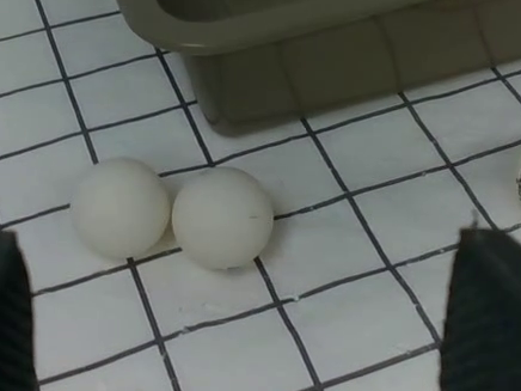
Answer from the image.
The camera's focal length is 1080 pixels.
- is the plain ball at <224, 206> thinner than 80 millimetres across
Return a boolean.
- true
